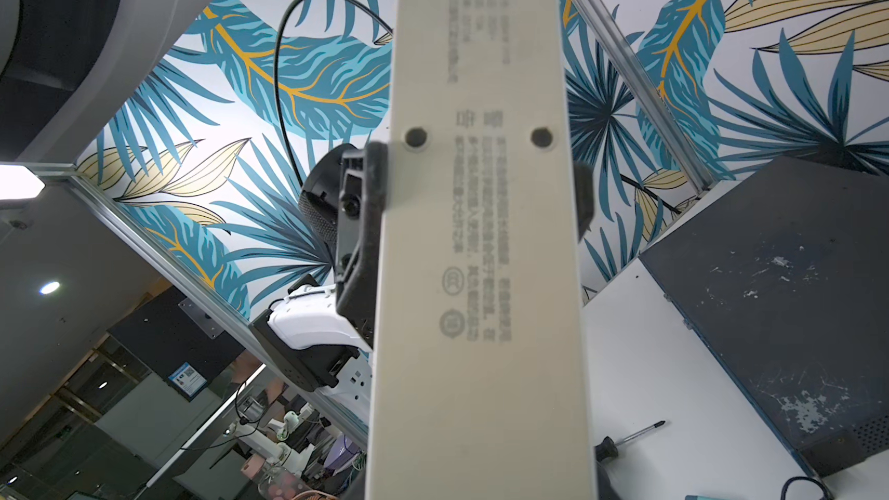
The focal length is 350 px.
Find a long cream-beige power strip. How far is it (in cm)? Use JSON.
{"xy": [454, 349], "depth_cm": 7.8}
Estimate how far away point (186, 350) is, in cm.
88.9
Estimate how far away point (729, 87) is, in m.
0.62
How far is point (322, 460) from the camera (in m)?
1.29
